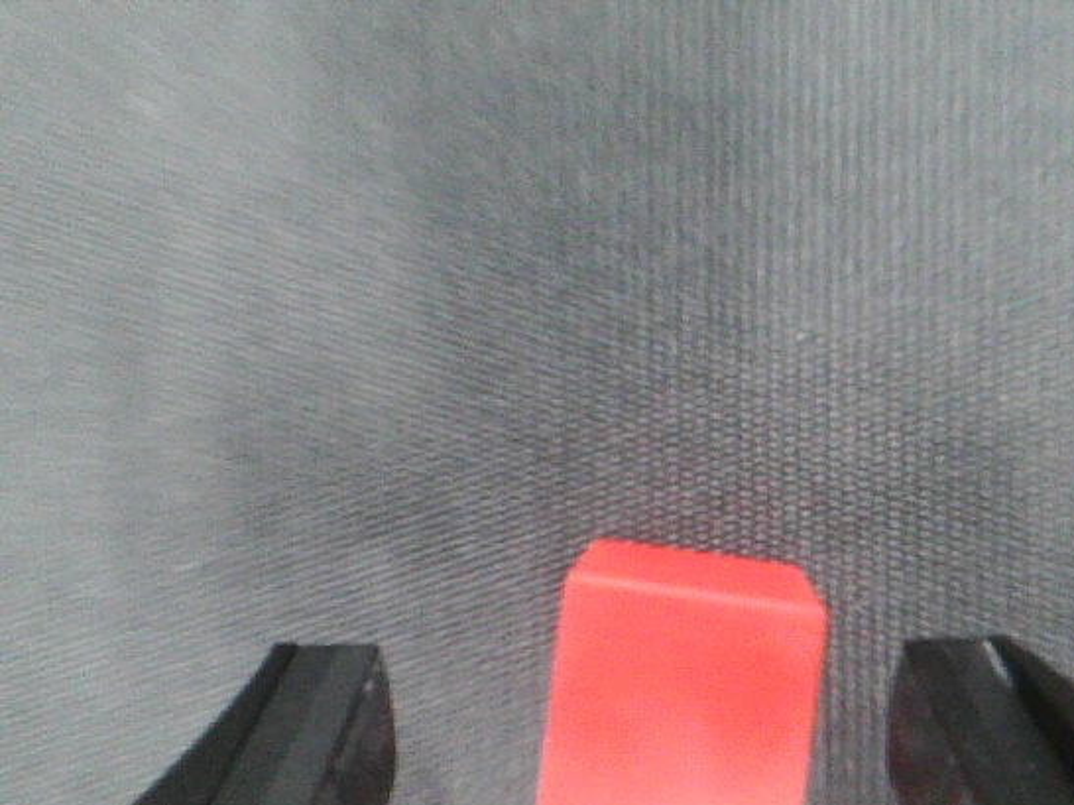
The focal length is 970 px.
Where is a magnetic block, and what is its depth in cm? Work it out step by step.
Position in the image: (689, 650)
Edge pixels: (552, 686), (813, 720)
Apparent size = sqrt((813 - 552)**2 + (720 - 686)**2) = 263 px
Real size ~ 3.4 cm
Depth = focal length * real size / apparent size = 970 * 3.4 / 263 = 12.5 cm
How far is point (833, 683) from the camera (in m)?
0.157
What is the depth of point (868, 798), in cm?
15.7
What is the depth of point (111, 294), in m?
0.163
